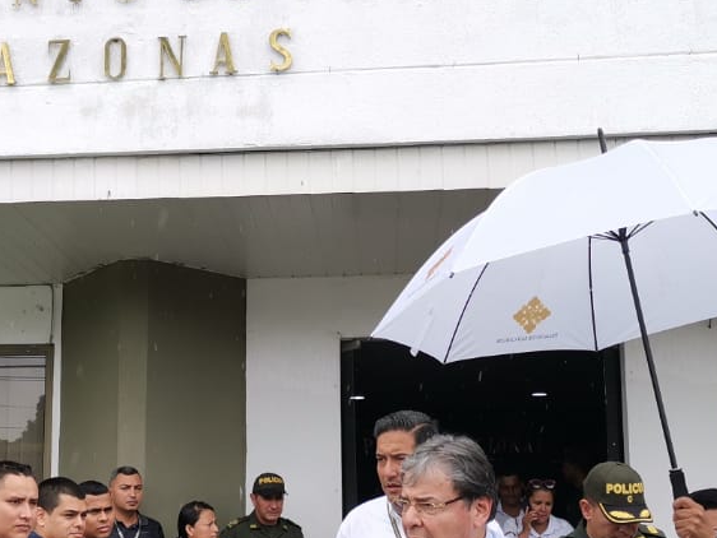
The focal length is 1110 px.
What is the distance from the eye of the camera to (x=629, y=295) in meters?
4.48

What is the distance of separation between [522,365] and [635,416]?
3939 mm

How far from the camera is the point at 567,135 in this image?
6570 mm

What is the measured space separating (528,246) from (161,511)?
4.90 metres

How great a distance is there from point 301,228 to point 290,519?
6.82ft

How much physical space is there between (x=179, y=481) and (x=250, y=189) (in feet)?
7.63

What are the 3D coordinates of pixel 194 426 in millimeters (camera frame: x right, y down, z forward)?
(-1173, 1127, 7837)

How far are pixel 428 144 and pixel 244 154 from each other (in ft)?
3.52

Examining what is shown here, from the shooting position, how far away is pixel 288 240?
24.7 ft

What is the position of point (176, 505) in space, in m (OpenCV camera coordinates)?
(-1.27, 1.65, 7.59)

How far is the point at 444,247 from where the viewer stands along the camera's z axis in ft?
13.2

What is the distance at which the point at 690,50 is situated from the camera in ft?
21.6

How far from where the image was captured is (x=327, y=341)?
327 inches

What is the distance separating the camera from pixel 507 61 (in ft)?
21.9

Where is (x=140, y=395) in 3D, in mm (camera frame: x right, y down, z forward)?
(-1511, 881, 7595)

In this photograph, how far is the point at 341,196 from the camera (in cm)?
665

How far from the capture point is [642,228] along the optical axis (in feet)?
14.2
